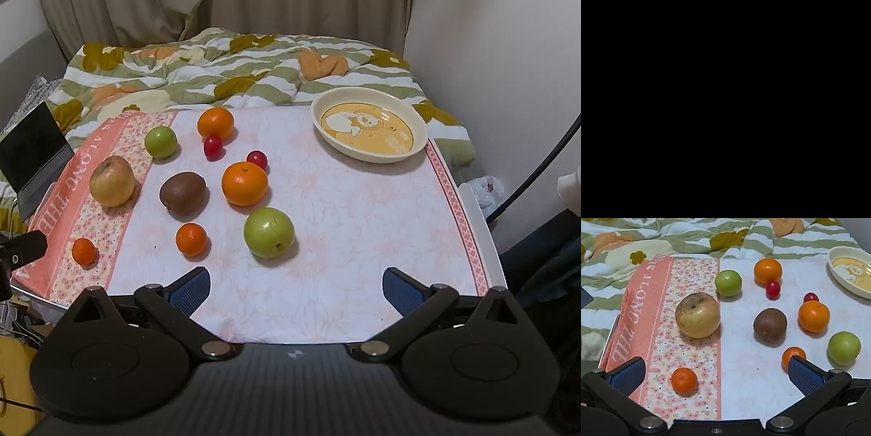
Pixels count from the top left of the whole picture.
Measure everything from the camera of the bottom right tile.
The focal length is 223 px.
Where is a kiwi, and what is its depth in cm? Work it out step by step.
Location: (769, 326)
Edge pixels: (767, 346), (772, 308)
Size in the image = sqrt((772 - 767)^2 + (346 - 308)^2) = 38 px
True size: about 6.2 cm
Depth = focal length * true size / size in the image = 223 * 6.2 / 38 = 36.4 cm
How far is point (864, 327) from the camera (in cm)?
36.7
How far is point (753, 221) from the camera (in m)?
1.03
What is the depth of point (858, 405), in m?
0.06
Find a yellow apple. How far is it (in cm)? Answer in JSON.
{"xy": [698, 315], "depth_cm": 32.3}
